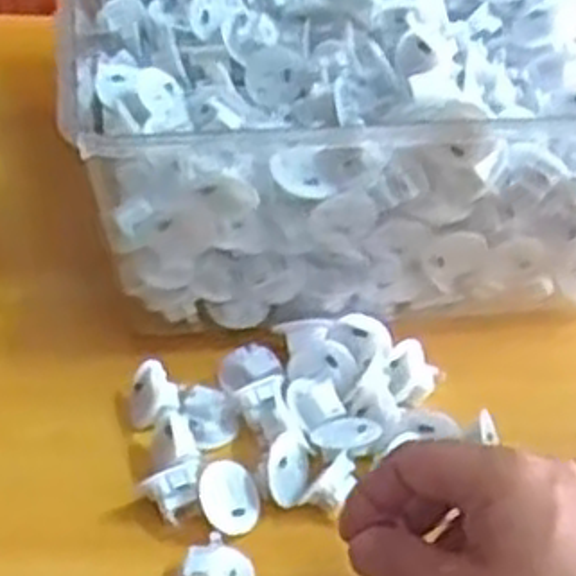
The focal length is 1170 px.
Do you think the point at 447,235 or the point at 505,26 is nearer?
the point at 447,235

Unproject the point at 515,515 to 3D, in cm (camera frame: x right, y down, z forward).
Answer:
(7.8, 7.8, 39.4)

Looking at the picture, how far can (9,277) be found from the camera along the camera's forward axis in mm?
649

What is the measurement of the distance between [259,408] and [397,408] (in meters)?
0.067

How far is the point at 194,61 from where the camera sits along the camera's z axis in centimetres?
62.2

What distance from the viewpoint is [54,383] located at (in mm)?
579

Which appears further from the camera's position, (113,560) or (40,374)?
(40,374)

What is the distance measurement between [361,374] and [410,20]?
0.181 m

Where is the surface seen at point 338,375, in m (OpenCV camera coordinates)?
(0.024, 0.042, 0.561)

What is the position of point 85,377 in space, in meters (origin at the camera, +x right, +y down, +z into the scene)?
(-0.100, 0.045, 0.581)

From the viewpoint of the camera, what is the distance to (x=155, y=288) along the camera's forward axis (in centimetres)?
55.9

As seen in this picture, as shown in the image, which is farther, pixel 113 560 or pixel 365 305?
pixel 365 305

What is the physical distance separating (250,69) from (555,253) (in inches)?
7.24

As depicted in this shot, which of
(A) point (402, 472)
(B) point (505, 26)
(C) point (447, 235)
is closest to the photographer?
(A) point (402, 472)

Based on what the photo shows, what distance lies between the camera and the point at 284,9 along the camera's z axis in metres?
0.628

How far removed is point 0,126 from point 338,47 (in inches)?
9.00

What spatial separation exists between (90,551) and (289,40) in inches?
11.09

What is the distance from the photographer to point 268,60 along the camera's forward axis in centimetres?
61.7

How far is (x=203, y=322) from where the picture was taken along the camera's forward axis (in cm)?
58.9

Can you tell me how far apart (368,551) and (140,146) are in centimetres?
22.9

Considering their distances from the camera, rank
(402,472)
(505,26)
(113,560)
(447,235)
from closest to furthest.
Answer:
(402,472) → (113,560) → (447,235) → (505,26)

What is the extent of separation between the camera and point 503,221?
0.566m

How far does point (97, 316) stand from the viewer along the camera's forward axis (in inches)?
24.42
